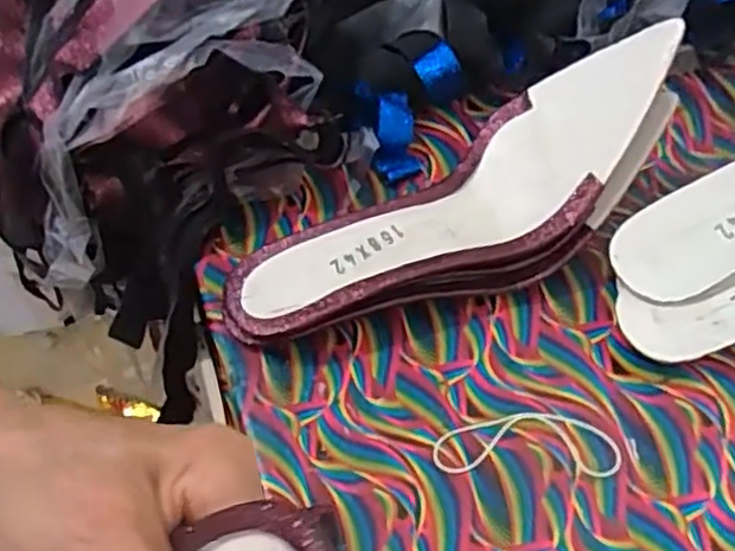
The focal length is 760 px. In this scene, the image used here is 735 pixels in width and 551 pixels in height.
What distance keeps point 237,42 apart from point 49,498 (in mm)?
300

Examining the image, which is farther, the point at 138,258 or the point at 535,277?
the point at 138,258

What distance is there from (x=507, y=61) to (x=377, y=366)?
8.60 inches

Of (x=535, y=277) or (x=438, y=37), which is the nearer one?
(x=535, y=277)

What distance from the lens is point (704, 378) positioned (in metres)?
0.411

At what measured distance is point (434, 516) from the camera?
1.195ft

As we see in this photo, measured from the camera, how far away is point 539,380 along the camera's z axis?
0.408 m

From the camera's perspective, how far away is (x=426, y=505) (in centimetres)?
36.7

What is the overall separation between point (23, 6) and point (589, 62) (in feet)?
1.077

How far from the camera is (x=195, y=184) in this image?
0.439 meters

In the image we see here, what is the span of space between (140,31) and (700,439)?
1.215ft

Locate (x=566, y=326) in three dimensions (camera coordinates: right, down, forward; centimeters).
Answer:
(10.8, 2.9, 42.9)

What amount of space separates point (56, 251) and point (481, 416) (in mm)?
291

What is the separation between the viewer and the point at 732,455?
1.275 ft

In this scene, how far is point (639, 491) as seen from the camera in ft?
1.233

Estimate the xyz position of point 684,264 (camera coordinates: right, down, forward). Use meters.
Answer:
(0.164, -0.004, 0.417)

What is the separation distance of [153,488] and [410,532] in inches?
6.98

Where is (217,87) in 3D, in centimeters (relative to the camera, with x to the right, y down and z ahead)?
(-8.6, -10.6, 43.9)

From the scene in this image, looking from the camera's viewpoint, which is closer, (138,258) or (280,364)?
(280,364)

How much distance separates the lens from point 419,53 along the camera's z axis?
19.11 inches

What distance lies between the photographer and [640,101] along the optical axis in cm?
41.0
